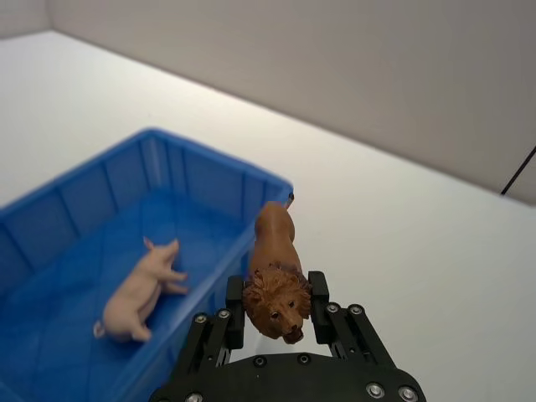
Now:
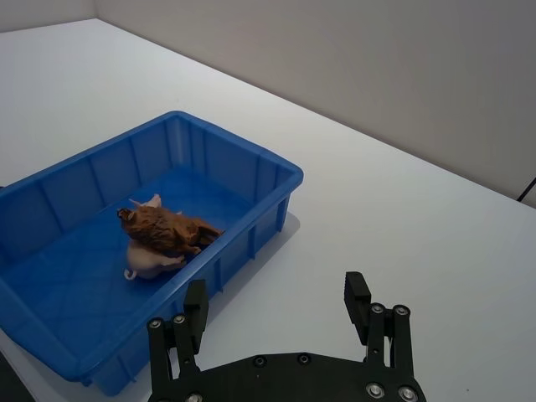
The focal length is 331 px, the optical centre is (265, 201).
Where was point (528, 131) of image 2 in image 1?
[507, 128]
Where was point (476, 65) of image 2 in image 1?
[452, 65]
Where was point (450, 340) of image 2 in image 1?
[457, 349]
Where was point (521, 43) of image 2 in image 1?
[495, 42]
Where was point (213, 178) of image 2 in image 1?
[196, 197]
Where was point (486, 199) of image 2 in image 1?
[471, 197]
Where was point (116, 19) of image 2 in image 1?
[75, 31]
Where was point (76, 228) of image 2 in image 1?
[48, 265]
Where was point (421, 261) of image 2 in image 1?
[418, 267]
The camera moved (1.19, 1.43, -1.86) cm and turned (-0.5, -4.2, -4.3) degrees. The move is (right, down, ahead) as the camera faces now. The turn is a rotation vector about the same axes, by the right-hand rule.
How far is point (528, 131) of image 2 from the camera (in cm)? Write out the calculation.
In image 1: (507, 128)
Lens distortion: small
Without the rotation = (507, 128) rotated by (0.5, 4.2, 4.3) degrees = (552, 141)
Disparity in x = 552 - 528 = 24 px
Pixels from centre = 552 - 265 = 287 px
Depth = (focal length * move right - pixels from centre * move ahead) / disparity = (331 * 1.19 - 287 * (-1.86)) / 24 = (393.89 - (-533.82)) / 24 = 927.71 / 24 = 38.7 cm
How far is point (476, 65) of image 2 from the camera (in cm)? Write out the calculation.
In image 1: (452, 65)
Lens distortion: small
Without the rotation = (452, 65) rotated by (0.5, 4.2, 4.3) degrees = (497, 71)
Disparity in x = 497 - 476 = 21 px
Pixels from centre = 497 - 265 = 232 px
Depth = (focal length * move right - pixels from centre * move ahead) / disparity = (331 * 1.19 - 232 * (-1.86)) / 21 = (393.89 - (-431.52)) / 21 = 825.41 / 21 = 39.3 cm
